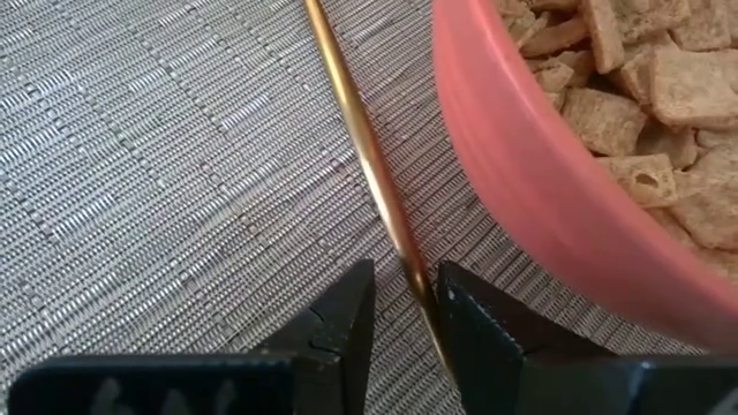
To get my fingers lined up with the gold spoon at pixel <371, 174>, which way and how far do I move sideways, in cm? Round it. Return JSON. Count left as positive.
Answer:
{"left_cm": 1}
